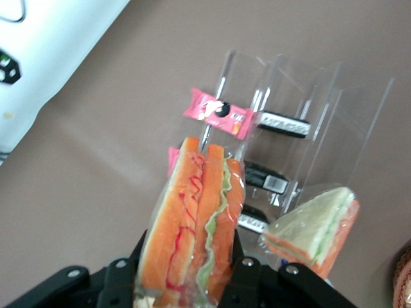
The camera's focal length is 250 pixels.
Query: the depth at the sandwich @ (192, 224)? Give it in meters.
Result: The range from the camera to the sandwich @ (192, 224) is 0.130 m.
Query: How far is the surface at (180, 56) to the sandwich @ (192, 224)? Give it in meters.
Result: Straight-line distance, the surface at (180, 56) to the sandwich @ (192, 224): 0.447 m.
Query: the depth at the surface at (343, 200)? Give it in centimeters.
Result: The distance from the camera to the surface at (343, 200) is 34.7 cm.
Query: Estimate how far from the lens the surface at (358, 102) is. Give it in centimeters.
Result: Measured from the camera, the surface at (358, 102) is 49.0 cm away.
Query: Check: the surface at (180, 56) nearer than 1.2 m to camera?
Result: yes
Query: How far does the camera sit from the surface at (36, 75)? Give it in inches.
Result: Measured from the camera, the surface at (36, 75) is 19.1 in away.
